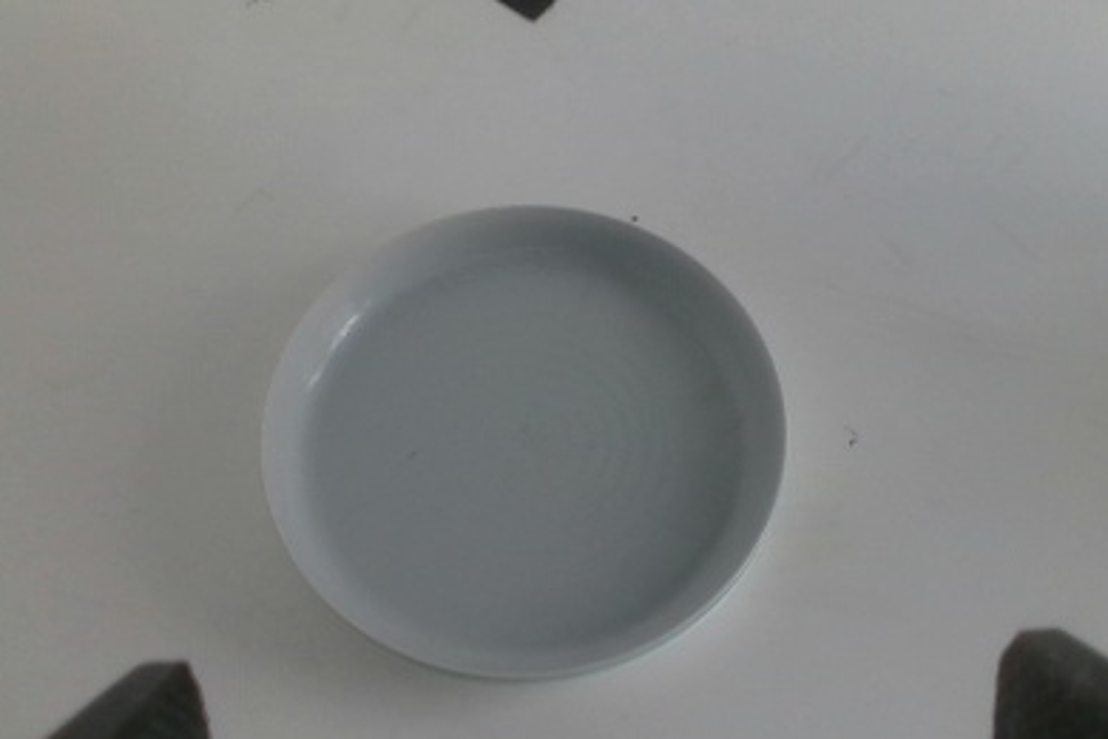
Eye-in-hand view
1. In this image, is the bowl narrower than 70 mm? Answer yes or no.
no
